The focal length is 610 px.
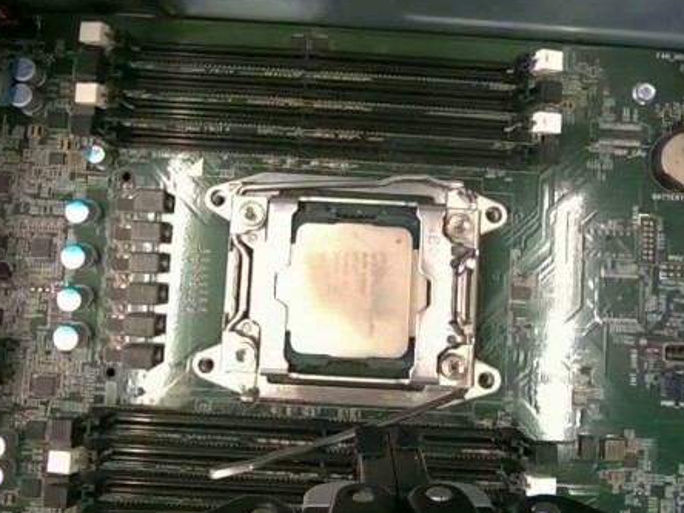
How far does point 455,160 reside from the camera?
0.207 metres

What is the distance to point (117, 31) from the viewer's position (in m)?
0.196

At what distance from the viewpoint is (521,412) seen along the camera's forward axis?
0.209m

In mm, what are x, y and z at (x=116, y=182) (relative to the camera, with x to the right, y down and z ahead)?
(-77, -25, 208)

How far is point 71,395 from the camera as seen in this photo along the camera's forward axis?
20.7 centimetres

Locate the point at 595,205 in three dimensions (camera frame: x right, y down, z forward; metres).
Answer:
(0.088, -0.018, 0.210)

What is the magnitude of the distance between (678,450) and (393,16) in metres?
0.177

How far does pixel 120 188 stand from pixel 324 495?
5.21 inches

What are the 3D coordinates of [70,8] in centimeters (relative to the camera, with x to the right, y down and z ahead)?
(-9.5, -8.7, 20.9)

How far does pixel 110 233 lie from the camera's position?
8.17 inches

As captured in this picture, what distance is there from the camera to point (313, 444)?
0.204 m

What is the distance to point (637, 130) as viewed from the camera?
21.1 centimetres

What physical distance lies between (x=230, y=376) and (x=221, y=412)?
1.2 centimetres

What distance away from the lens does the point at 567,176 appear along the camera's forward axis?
0.689 feet

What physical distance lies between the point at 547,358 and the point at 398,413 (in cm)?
5.4

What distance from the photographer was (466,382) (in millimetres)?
203

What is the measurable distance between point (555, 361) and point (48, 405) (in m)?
0.171

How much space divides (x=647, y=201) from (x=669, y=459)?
0.291 feet
